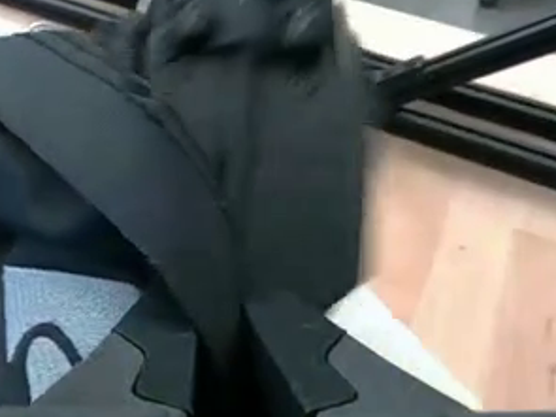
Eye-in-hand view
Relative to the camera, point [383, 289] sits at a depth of 41.2 centimeters.
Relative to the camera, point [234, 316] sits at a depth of 8.8 centimeters.
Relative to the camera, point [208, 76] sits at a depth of 12.2 centimeters.
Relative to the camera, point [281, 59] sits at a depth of 12.7 centimeters.
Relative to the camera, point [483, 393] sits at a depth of 37.6 centimeters.
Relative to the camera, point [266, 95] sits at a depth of 12.3 centimeters.
